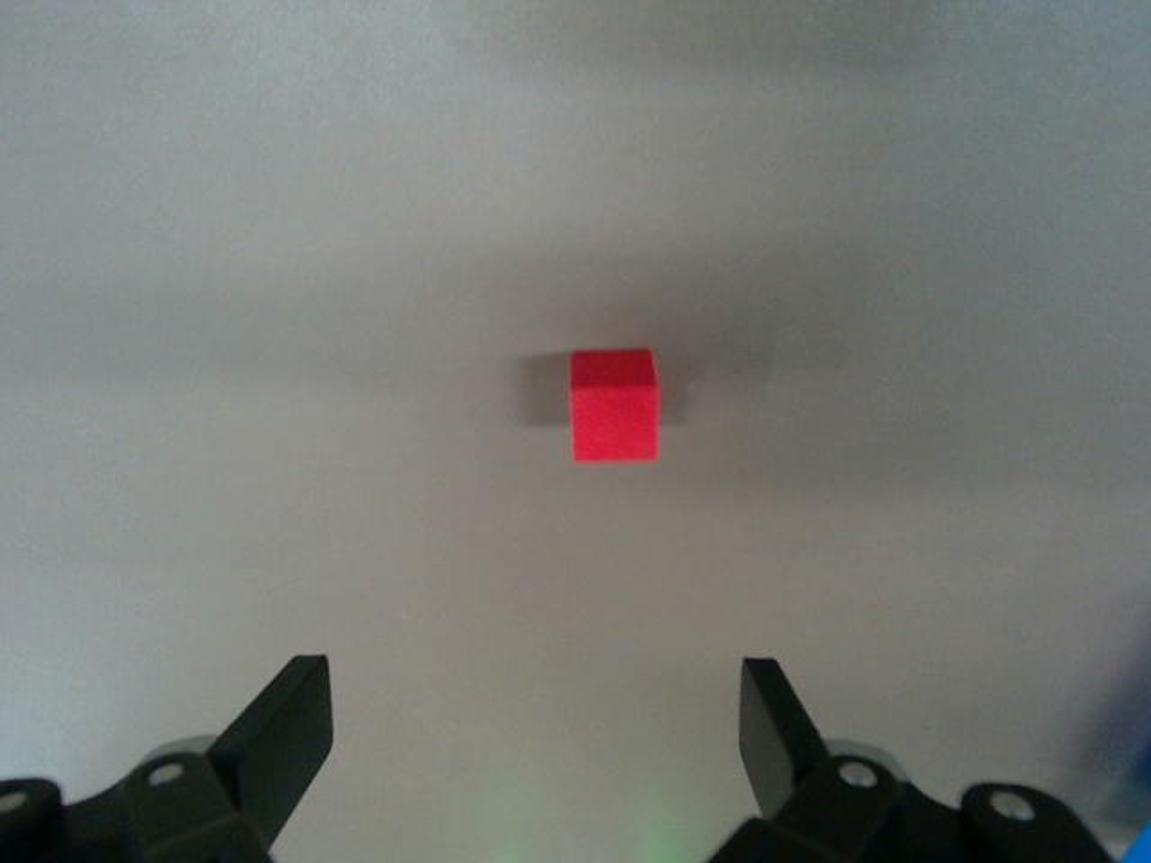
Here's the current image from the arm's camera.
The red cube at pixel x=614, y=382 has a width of 3.4 cm.
